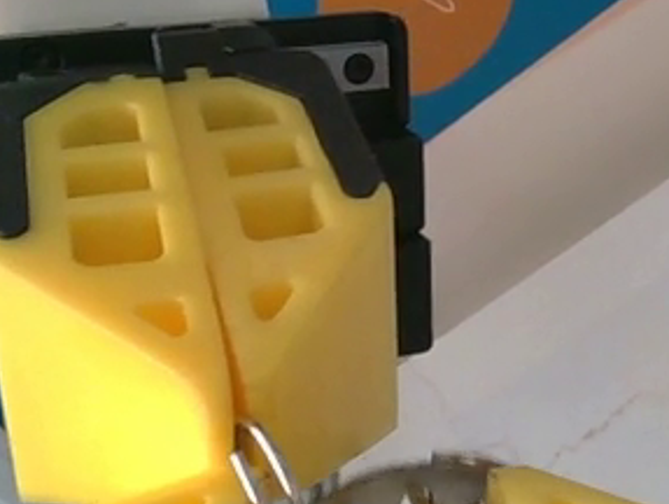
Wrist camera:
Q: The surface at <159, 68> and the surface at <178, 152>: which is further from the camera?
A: The surface at <159, 68>.
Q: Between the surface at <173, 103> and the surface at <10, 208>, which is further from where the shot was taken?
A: The surface at <173, 103>.
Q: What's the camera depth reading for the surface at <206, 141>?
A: 125 mm.
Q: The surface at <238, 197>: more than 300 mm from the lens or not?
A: No.
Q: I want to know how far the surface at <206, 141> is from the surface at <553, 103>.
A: 683 mm.
